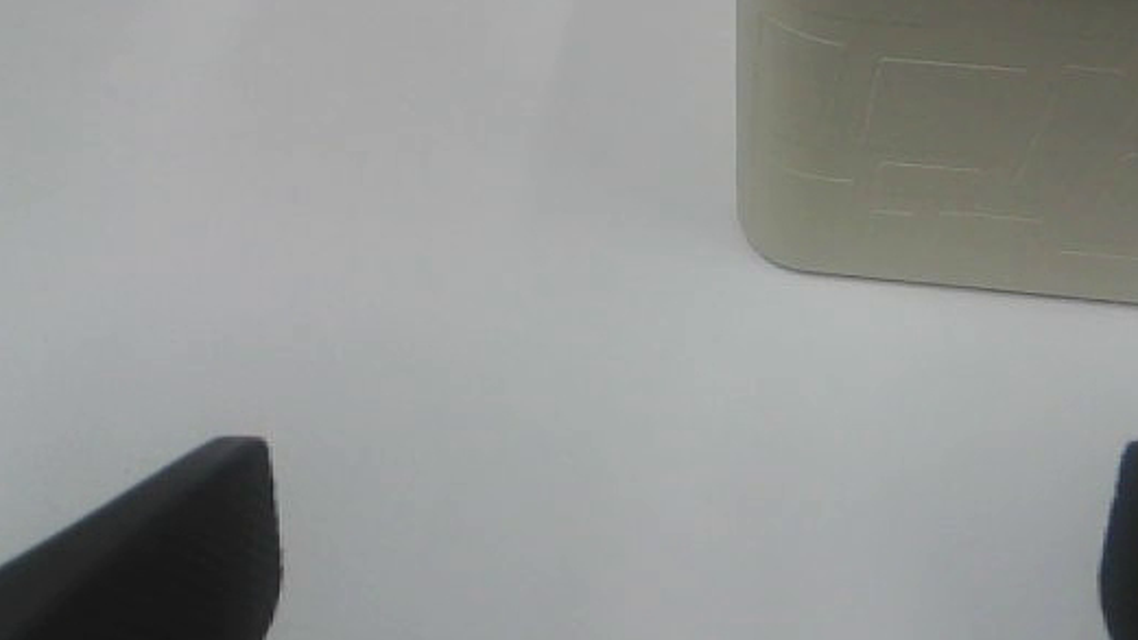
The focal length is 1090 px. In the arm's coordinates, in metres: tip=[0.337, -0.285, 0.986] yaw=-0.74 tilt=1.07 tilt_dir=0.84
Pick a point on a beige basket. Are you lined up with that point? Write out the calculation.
Beige basket: at (1047, 77)
Spot straight below the gripper: below the picture
Gap right in the picture ≈ 0.114 m
Gap up in the picture ≈ 0.204 m
Picture right, in the arm's axes = (cos(yaw), sin(yaw)) = (cos(-0.74), sin(-0.74)) = (0.738, -0.674)
Picture up, in the arm's axes = (-sin(yaw), cos(yaw)) = (0.674, 0.738)
Move = gap right × picture right + gap up × picture up = 0.114 × (0.738, -0.674) + 0.204 × (0.674, 0.738) = (0.222, 0.074) m
Goal = tip + move = (0.337, -0.285) + (0.222, 0.074) = (0.559, -0.211) m
Length of the move = √(0.222² + 0.074²) = 0.234 m
Lined up (within 0.02 m)? 0.234 ≥ 0.02, so no
